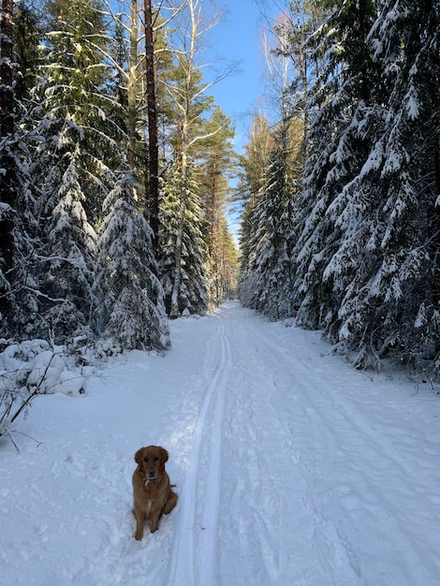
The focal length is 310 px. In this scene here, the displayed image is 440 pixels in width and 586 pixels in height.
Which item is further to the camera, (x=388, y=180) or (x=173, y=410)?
(x=388, y=180)

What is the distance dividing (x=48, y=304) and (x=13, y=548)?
829 cm

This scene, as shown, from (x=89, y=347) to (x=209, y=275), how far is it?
19.9m

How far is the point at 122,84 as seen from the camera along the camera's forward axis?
39.8ft

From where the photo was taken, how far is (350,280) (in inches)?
346

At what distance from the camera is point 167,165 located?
37.1 feet

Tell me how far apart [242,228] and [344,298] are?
31.7m

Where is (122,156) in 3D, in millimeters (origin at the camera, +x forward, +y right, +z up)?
(10742, -3346, 4658)

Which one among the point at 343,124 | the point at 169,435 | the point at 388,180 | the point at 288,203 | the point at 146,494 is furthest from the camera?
the point at 288,203

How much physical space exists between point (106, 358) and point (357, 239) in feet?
23.2

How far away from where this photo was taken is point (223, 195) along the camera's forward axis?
33.2 m

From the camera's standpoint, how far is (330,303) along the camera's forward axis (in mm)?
10672

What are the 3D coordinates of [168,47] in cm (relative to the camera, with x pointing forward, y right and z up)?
(1452, -236, 1136)

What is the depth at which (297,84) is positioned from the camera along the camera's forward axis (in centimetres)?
1595

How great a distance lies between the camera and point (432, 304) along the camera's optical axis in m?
6.50

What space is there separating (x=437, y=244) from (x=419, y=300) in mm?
1348

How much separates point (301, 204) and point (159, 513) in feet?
41.3

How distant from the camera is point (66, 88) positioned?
999 cm

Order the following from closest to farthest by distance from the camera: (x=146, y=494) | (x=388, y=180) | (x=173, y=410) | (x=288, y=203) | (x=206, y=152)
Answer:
(x=146, y=494)
(x=173, y=410)
(x=388, y=180)
(x=288, y=203)
(x=206, y=152)

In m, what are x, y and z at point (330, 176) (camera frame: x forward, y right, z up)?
(9.38, 3.29, 3.48)

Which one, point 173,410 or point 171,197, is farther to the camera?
point 171,197

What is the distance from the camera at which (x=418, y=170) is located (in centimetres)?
645

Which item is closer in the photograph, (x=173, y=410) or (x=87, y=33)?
(x=173, y=410)
